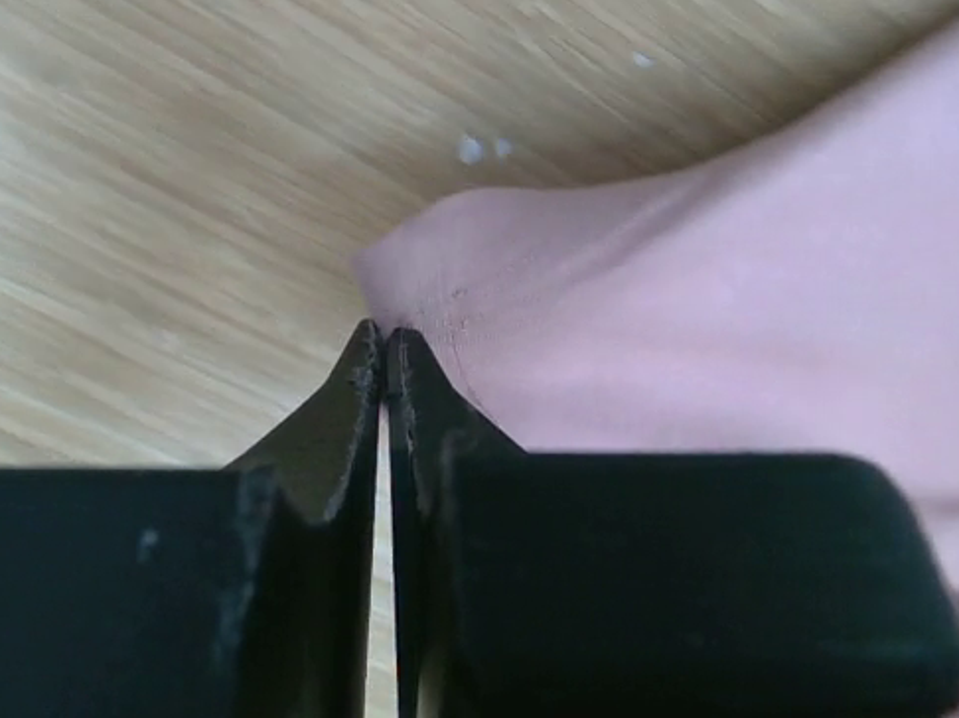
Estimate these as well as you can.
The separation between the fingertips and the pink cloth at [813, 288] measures 7 in.
